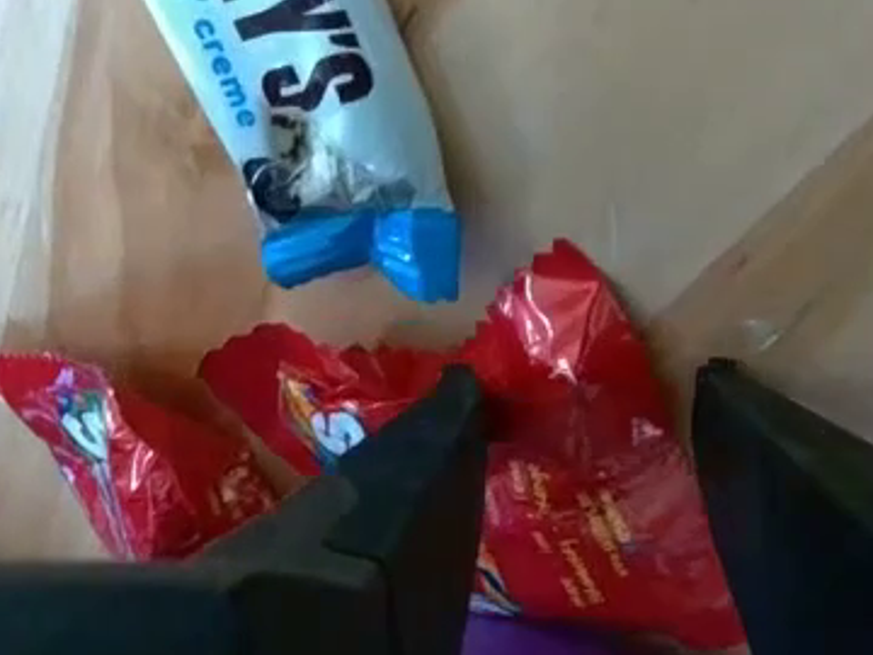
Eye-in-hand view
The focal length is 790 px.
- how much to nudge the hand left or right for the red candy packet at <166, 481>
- Left: 70 mm.
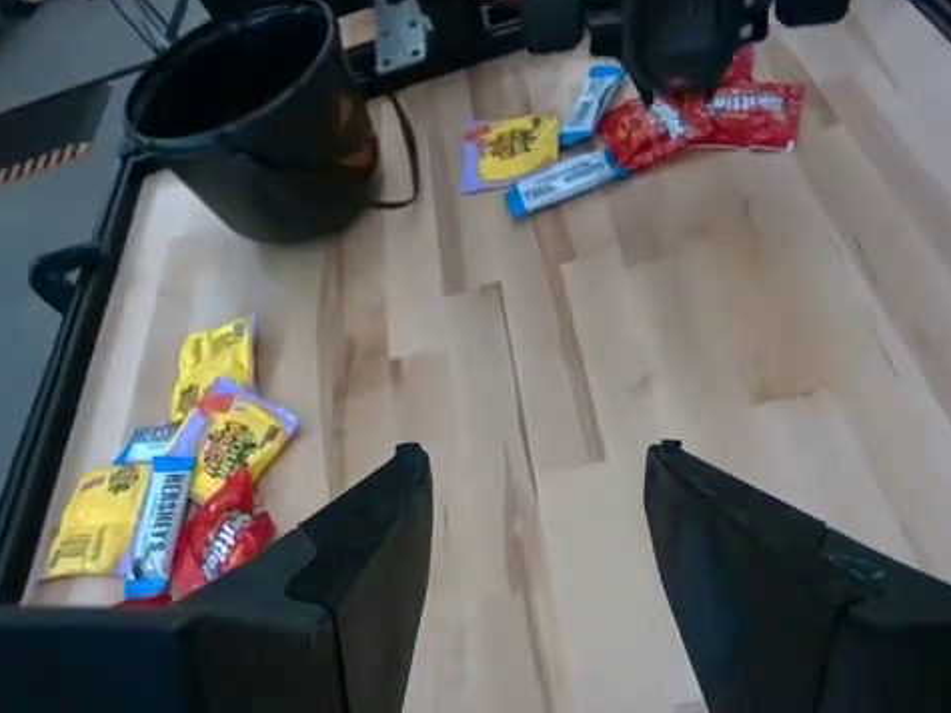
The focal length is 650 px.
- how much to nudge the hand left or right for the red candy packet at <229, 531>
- Left: 168 mm.
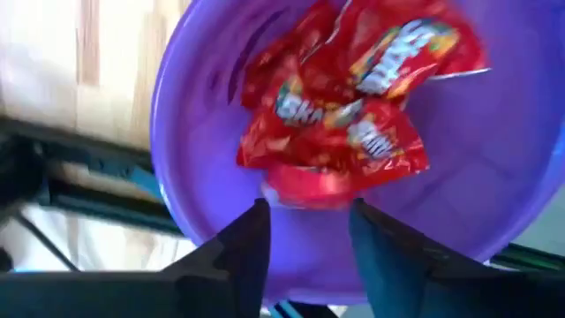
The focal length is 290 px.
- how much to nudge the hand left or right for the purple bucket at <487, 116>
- Right: 91 mm.
